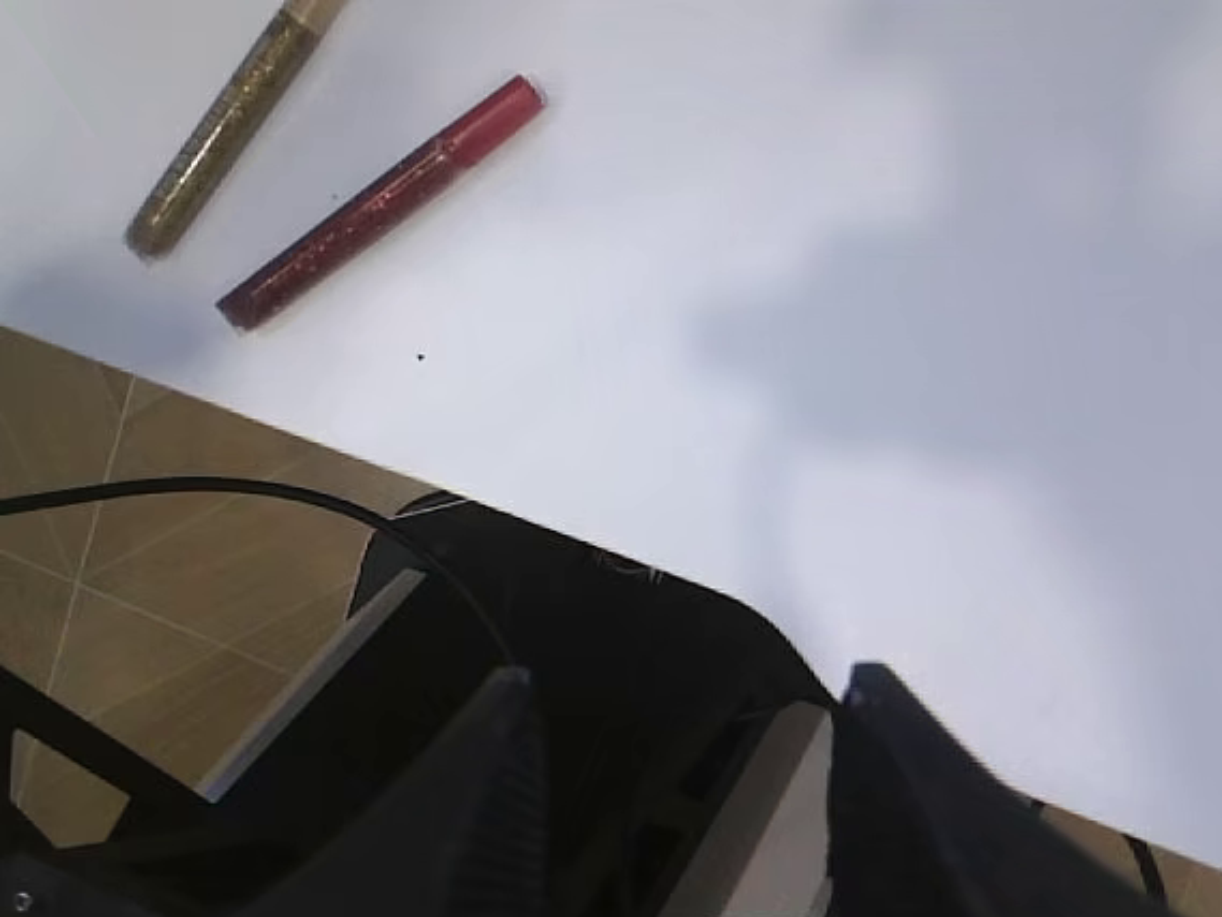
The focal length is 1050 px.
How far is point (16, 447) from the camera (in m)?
1.32
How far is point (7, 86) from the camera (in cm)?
38.7
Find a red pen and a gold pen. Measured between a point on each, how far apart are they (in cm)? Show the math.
Red pen: pixel (456, 149), depth ≈ 33.8 cm
Gold pen: pixel (284, 48), depth ≈ 35.2 cm
Difference across the image ≈ 7.0 cm
Depth difference = 35.2 - 33.8 = 1.4 cm
Distance = sqrt(difference across the image^2 + depth difference^2) = sqrt(7.0^2 + 1.4^2) = 7.1 cm
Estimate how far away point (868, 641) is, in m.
0.32
